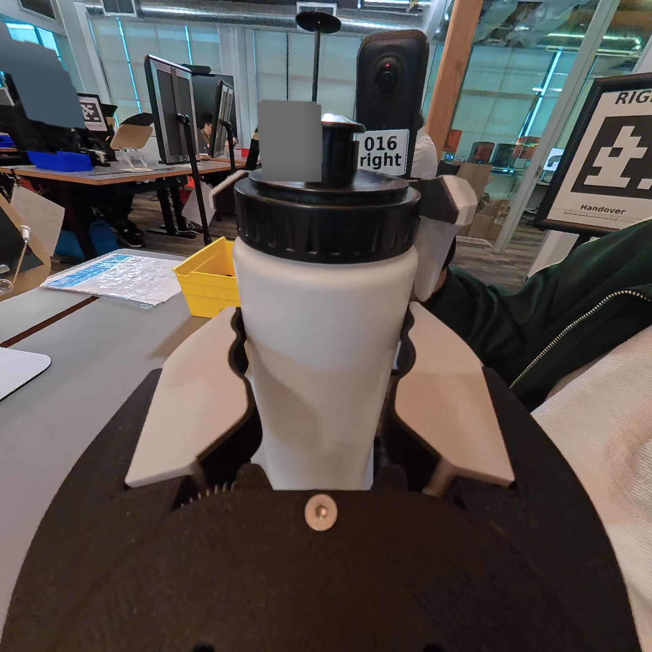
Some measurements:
Comparing how far the white bottle near (323, 338) and pixel (372, 165) are from the camera, the nearer is the white bottle near (323, 338).
Of pixel (390, 297) and pixel (435, 109), the camera is farther from pixel (435, 109).
The range from the camera to pixel (340, 122) is 8 centimetres.
